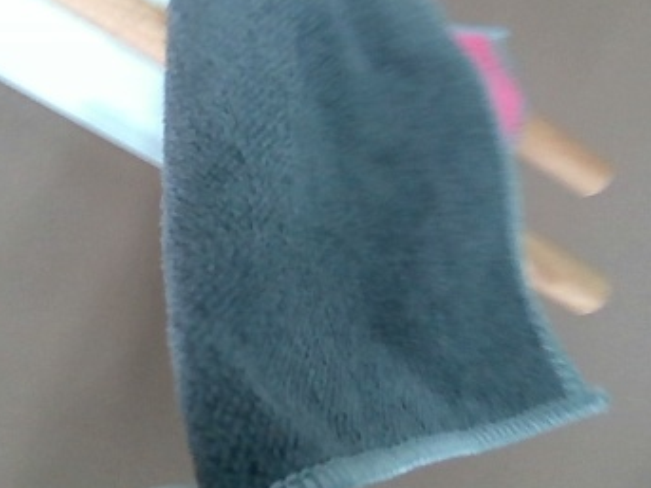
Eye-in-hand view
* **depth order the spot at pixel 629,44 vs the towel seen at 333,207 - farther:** the spot at pixel 629,44
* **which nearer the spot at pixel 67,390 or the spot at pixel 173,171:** the spot at pixel 173,171
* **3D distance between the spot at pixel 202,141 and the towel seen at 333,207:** 3.0cm
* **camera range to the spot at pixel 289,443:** 12.0cm
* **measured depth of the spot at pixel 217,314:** 12.5cm
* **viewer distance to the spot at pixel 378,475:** 11.8cm
